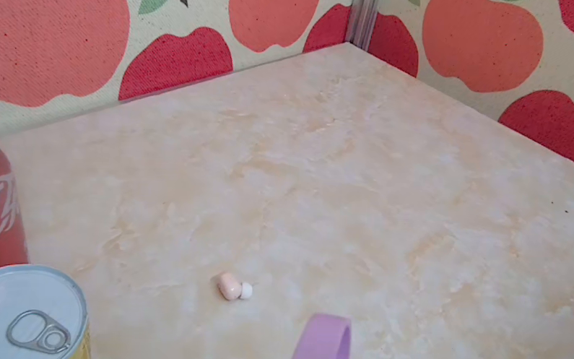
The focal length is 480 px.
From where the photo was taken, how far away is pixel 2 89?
48.8 cm

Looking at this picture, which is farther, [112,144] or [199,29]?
[199,29]

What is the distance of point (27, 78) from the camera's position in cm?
50.1

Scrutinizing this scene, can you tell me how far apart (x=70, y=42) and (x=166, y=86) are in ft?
0.473

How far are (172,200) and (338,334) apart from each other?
35.8 cm

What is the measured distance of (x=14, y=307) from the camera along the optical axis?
25.6 centimetres

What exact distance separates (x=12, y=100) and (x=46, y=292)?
0.313 metres

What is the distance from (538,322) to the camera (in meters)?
0.411

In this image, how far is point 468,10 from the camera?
75.3cm

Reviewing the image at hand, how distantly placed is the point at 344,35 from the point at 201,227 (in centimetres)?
56.7

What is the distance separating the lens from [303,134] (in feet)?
1.881

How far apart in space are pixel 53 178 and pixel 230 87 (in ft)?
0.872

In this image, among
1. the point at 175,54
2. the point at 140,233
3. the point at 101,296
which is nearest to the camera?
the point at 101,296

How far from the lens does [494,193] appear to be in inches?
21.74

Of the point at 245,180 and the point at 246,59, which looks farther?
the point at 246,59

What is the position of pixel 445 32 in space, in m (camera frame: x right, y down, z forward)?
(0.248, -0.218, 0.786)

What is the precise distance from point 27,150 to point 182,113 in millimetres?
172

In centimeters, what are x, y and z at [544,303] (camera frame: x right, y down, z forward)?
(22.0, 10.0, 43.0)

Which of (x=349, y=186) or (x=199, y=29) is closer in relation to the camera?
(x=349, y=186)

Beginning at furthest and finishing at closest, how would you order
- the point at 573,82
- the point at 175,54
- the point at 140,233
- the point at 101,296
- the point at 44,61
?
the point at 573,82 > the point at 175,54 > the point at 44,61 > the point at 140,233 > the point at 101,296

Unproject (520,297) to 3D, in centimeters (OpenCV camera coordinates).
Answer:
(20.0, 9.6, 42.9)

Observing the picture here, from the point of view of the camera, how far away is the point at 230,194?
46.4cm

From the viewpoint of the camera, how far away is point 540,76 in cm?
70.7
